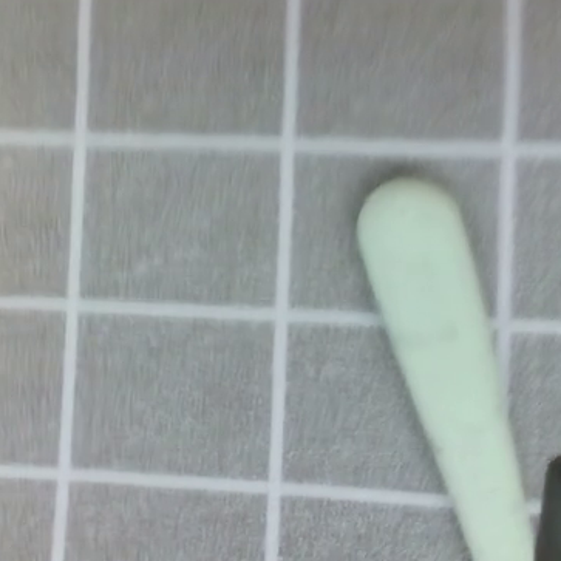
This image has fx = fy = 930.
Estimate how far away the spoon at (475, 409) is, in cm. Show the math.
Actual size: about 2.0 cm
Endpoints: (423, 425), (507, 400)
Size in the image = sqrt((507 - 423)^2 + (425 - 400)^2) = 88 px
Distance from the camera = focal length * actual size / size in the image = 930 * 2.0 / 88 = 21.1 cm
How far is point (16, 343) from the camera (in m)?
0.23
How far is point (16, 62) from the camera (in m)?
0.24
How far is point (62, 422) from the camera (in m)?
0.23
